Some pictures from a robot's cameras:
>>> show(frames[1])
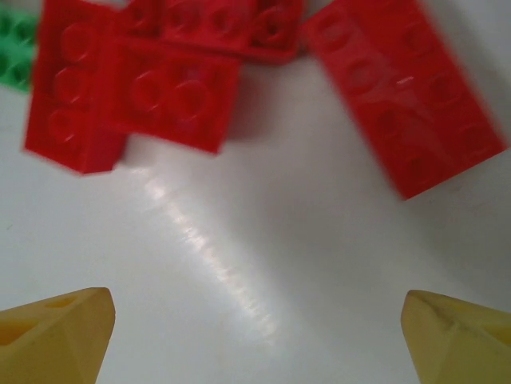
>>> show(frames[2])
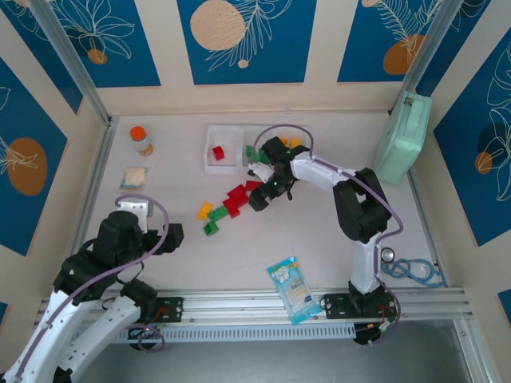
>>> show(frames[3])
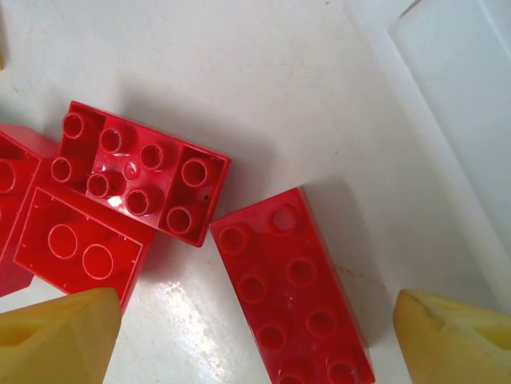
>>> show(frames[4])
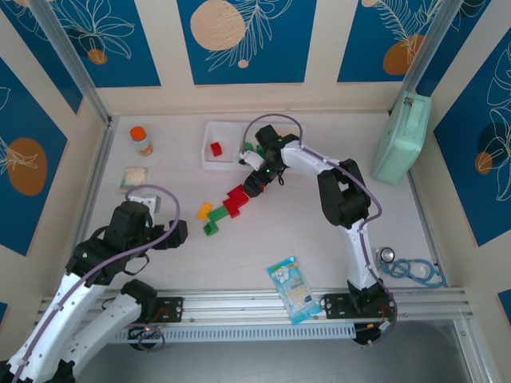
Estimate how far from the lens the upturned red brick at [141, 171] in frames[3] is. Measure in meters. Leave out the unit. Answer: 0.108
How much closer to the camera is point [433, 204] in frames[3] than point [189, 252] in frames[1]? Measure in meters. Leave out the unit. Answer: 0.038
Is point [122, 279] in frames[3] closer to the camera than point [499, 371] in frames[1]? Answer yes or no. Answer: no
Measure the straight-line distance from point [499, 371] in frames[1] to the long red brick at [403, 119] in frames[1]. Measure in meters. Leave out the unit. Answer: 0.065
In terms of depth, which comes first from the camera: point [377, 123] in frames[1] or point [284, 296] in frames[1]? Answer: point [377, 123] in frames[1]
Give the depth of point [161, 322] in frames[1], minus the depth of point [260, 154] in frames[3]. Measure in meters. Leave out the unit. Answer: 0.036
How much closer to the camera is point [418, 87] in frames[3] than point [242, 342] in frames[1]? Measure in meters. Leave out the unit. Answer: 0.039
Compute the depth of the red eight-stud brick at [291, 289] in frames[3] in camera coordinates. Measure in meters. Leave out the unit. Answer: 0.099
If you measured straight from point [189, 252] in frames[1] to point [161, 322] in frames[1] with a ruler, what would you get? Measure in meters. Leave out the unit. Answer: 0.041
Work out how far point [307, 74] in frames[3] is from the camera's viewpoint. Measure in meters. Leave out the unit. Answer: 0.111
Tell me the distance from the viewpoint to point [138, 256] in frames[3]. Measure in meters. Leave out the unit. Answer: 0.104
